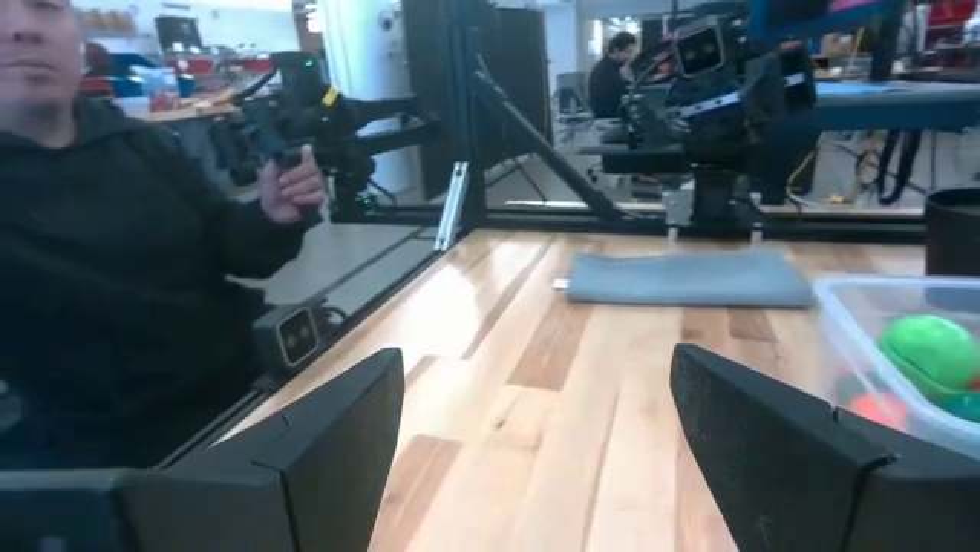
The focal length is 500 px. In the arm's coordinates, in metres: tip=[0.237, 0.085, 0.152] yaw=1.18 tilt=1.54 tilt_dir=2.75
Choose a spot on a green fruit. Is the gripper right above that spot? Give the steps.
Green fruit: pixel (931, 345)
Spot straight below the gripper: below the picture
Error right in the picture ≈ 0.244 m
Error up in the picture ≈ 0.157 m
Picture right, in the arm's axes = (cos(yaw), sin(yaw)) = (cos(1.18), sin(1.18)) = (0.381, 0.925)
Picture up, in the arm's axes = (-sin(yaw), cos(yaw)) = (-0.925, 0.381)
Move = error right · picture right + error up · picture up = 0.244 · (0.381, 0.925) + 0.157 · (-0.925, 0.381) = (-0.052, 0.286) m
Target = tip + move = (0.237, 0.085) + (-0.052, 0.286) = (0.185, 0.371) m
Length of the move = √((-0.052)² + 0.286²) = 0.291 m
Lined up (within 0.02 m)? 0.291 ≥ 0.02, so no
